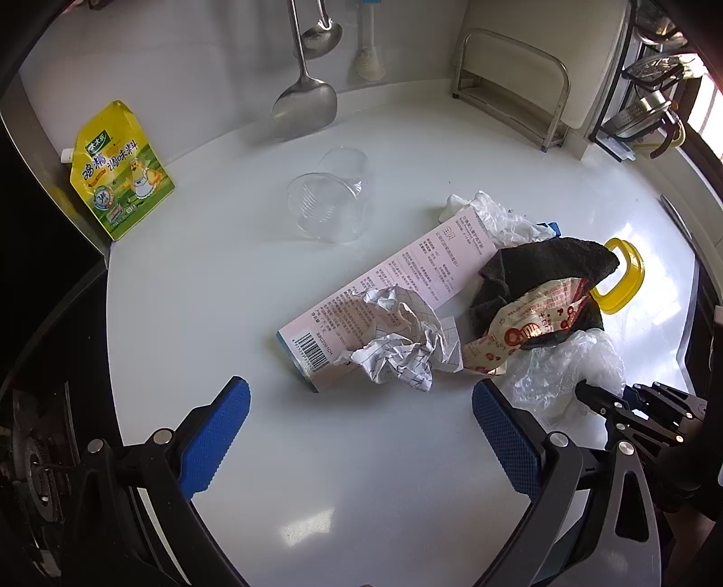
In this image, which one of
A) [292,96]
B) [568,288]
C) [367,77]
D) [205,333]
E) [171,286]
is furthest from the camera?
[367,77]

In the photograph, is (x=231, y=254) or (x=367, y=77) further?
(x=367, y=77)

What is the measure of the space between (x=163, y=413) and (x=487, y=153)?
0.49 metres

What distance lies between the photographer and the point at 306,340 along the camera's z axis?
20.1 centimetres

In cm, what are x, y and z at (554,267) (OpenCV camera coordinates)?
(15.0, -2.6, 17.7)

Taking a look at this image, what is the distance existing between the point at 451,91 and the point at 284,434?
0.61 meters

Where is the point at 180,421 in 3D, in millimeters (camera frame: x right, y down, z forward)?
(-151, 100, 179)

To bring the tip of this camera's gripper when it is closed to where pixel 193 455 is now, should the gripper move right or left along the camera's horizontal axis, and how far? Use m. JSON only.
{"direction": "left", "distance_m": 0.050}

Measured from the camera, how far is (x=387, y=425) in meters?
0.18

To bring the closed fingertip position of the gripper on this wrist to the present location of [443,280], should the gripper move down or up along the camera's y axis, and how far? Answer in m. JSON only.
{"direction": "up", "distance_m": 0.052}

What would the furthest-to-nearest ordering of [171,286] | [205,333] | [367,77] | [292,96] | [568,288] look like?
[367,77]
[292,96]
[171,286]
[205,333]
[568,288]

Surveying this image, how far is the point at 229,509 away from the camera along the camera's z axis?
148mm

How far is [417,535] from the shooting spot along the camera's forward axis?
0.14m

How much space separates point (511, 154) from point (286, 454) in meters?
0.45

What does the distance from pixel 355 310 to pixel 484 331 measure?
99mm

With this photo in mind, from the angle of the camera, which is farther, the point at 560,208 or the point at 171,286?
the point at 560,208

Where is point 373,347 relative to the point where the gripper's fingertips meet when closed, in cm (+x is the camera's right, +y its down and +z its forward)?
(0.7, -0.9, 2.7)

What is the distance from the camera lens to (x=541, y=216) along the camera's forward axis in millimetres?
265

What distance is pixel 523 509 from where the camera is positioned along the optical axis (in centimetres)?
13.9

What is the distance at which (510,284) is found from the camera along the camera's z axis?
196 millimetres

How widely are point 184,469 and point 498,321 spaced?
0.18 m

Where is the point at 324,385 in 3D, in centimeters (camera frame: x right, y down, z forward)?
(-2.7, 6.0, 19.3)

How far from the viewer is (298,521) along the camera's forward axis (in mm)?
147

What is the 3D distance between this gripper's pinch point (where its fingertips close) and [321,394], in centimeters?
7.4

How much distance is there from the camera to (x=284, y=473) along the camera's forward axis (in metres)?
0.16

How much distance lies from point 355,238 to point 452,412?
17.1cm

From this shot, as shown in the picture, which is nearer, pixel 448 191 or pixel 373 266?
pixel 373 266
